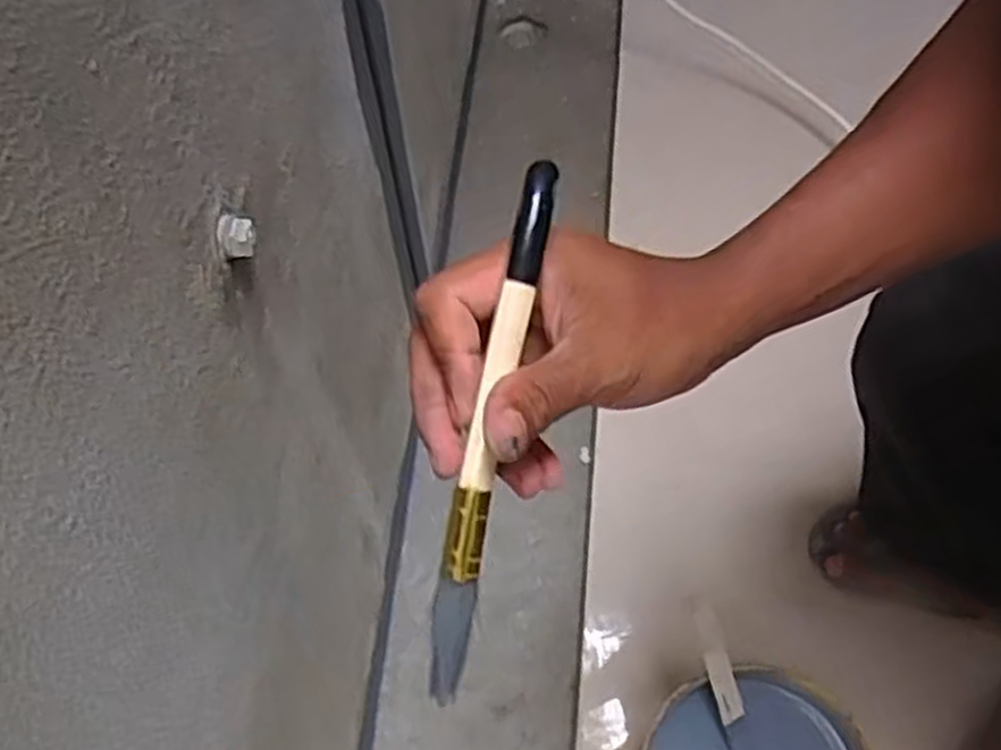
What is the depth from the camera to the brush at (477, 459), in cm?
29.8
